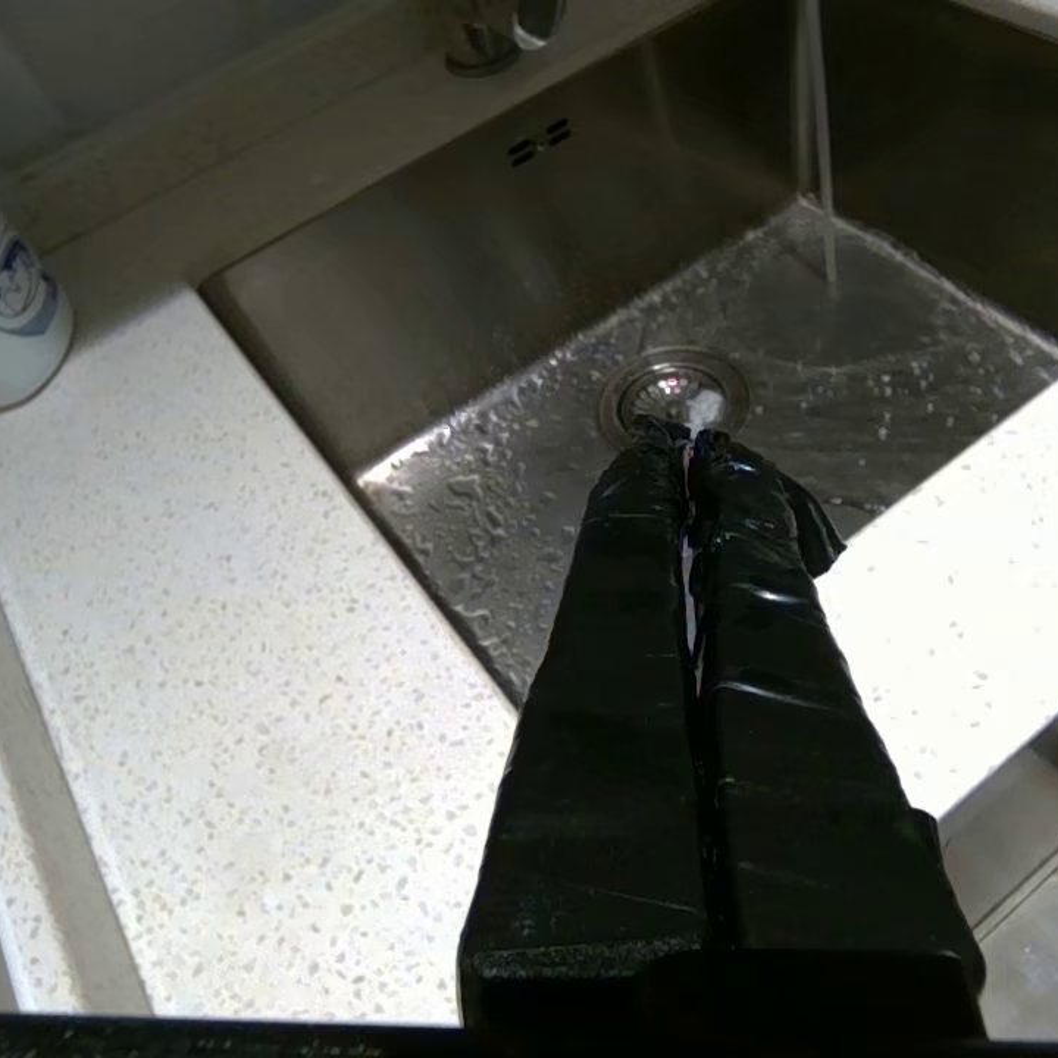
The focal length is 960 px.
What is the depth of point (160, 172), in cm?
60.6
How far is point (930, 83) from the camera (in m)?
0.664
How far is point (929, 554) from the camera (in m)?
0.366
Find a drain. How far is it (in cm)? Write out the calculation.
Pixel: (679, 384)
Endpoints: (598, 403), (745, 382)
Size in the image = √((745 − 598)² + (403 − 382)²) = 148 px
Real size ≈ 11.3 cm
Distance = focal length × real size / size in the image = 960 × 11.3 / 148 = 73.3 cm
